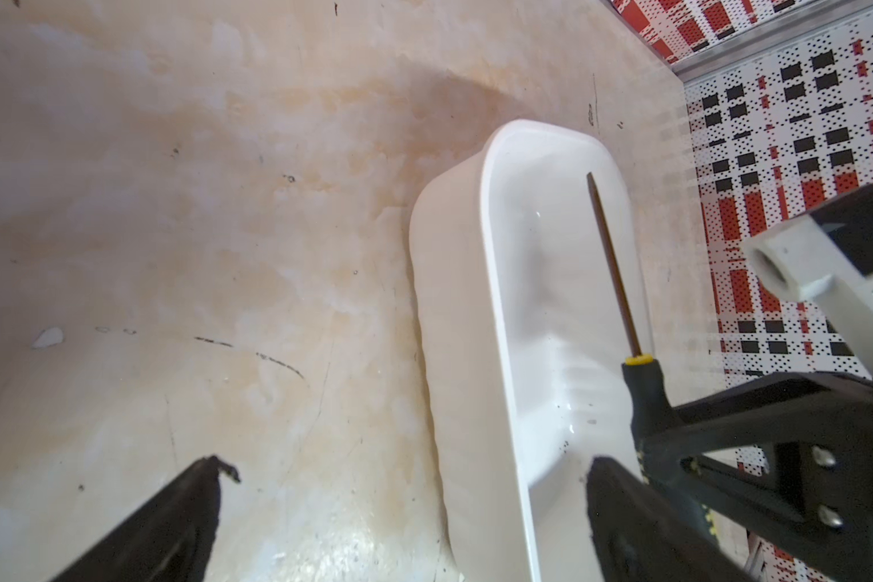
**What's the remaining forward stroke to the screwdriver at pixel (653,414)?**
2.9 inches.

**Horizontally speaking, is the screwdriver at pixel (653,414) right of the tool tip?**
Yes.

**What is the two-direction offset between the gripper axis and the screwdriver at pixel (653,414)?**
Right 5.0 inches and down 2.4 inches.

